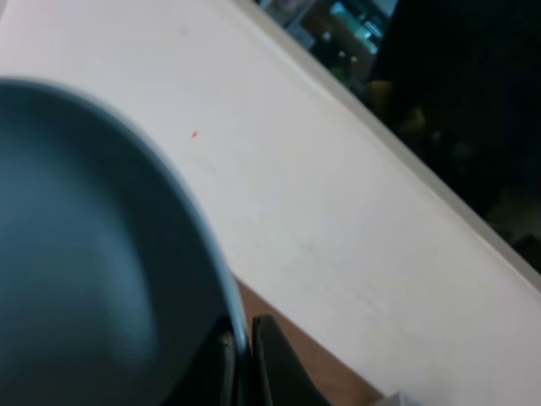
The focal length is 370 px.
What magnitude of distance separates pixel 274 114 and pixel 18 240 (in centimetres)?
50.2

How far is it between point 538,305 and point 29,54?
975mm

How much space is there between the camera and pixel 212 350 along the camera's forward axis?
0.072 meters

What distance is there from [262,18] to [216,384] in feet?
1.906

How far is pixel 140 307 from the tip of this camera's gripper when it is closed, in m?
0.042

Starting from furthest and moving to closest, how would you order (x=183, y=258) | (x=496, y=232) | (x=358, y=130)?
(x=496, y=232) > (x=358, y=130) > (x=183, y=258)

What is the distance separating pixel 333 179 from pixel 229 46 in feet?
0.879

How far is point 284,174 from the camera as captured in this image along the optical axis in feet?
2.042

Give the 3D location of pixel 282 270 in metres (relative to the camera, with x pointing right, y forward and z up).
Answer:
(0.021, 0.693, -0.126)

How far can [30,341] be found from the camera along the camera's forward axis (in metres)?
0.120

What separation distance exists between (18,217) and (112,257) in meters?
0.035

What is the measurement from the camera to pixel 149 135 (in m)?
0.625

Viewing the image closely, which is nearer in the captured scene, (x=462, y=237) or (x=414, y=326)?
(x=462, y=237)

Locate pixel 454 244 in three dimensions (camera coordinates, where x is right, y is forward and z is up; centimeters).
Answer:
(30.8, 63.1, -6.9)

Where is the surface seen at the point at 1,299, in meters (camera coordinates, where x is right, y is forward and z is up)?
(-0.093, 0.120, -0.033)

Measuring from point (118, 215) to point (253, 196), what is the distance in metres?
0.528

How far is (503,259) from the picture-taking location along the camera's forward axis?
633mm

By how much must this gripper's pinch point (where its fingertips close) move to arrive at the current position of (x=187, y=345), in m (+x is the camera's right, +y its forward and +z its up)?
(-0.018, 0.015, -0.009)

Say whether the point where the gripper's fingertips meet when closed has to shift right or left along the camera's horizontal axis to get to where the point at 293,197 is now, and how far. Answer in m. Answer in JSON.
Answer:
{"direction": "right", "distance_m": 0.046}

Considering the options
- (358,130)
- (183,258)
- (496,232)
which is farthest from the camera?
(496,232)

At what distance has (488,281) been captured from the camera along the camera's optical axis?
2.131ft

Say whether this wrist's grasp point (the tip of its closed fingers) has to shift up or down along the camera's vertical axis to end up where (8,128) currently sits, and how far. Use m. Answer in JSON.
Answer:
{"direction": "up", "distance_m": 0.058}

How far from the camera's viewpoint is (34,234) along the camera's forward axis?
11.9 centimetres

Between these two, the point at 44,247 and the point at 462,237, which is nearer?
the point at 44,247

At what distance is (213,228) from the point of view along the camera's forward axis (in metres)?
0.678

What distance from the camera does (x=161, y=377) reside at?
11.3cm

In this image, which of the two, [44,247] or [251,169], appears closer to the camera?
[44,247]
